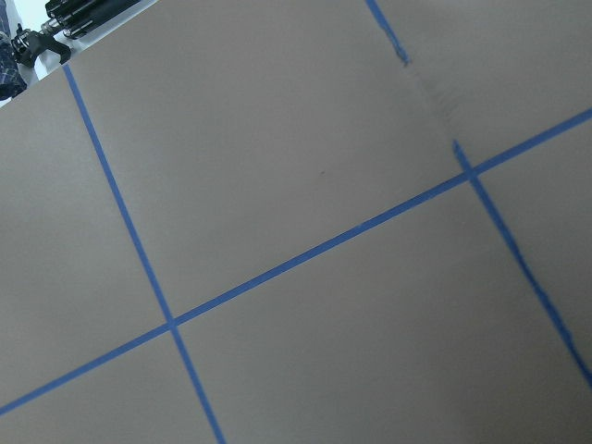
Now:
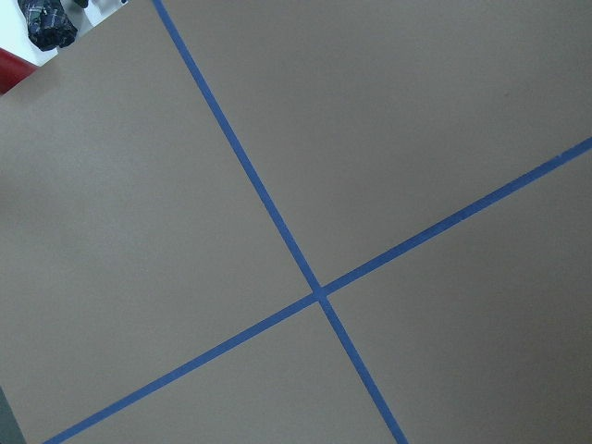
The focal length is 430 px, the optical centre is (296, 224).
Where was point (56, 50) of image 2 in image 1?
[8, 101]
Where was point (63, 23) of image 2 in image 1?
[12, 80]
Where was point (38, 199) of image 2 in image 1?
out of view
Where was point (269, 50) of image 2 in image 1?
[150, 121]
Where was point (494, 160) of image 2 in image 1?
[310, 224]
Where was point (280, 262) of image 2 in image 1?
[144, 295]
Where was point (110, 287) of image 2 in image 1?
[17, 304]
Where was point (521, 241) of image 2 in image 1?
[326, 293]
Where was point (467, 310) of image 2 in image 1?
[281, 347]
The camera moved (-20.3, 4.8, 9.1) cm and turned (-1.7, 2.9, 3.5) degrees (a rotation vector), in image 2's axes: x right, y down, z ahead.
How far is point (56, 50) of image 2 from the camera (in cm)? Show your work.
Same point in image 1: (8, 101)
Lens distortion: small
Without the rotation = (8, 101) rotated by (1.7, -2.9, -3.5) degrees = (-35, 102)
Parallax in x = -35 - 56 = -91 px
Pixels from centre = -35 - 296 = -331 px
Depth = (focal length * move right - pixels from centre * move ahead) / parallax = (430 * (-20.3) - (-331) * 9.1) / (-91) = (-8729 - (-3012.1)) / (-91) = -5716.9 / (-91) = 62.8 cm
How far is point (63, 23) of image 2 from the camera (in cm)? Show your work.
Same point in image 1: (12, 80)
Lens distortion: small
Without the rotation = (12, 80) rotated by (1.7, -2.9, -3.5) degrees = (-33, 79)
Parallax in x = -33 - 63 = -96 px
Pixels from centre = -33 - 296 = -329 px
Depth = (focal length * move right - pixels from centre * move ahead) / parallax = (430 * (-20.3) - (-329) * 9.1) / (-96) = (-8729 - (-2993.9)) / (-96) = -5735.1 / (-96) = 59.7 cm
